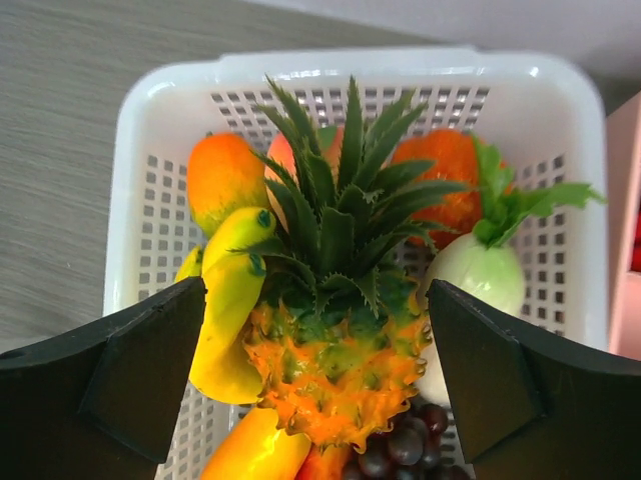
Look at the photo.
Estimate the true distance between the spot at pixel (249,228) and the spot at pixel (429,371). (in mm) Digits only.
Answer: 147
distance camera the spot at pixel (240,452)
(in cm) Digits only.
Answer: 25.1
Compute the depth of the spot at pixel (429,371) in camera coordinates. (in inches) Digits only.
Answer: 9.7
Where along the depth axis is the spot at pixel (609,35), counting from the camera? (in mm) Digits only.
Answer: 261
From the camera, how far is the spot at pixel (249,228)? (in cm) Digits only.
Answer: 18.8
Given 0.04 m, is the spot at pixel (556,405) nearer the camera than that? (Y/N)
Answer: N
